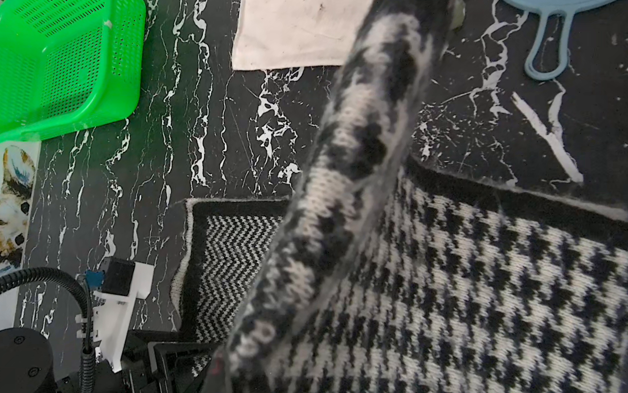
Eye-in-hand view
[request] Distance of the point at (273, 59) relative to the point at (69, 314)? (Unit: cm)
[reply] About 47.3 cm
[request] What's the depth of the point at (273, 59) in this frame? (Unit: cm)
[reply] About 40.3 cm
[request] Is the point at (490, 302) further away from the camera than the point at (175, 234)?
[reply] No
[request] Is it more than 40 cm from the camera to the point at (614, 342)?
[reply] No
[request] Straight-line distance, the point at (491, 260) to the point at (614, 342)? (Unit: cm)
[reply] About 8.1 cm
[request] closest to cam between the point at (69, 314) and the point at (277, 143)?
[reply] The point at (277, 143)
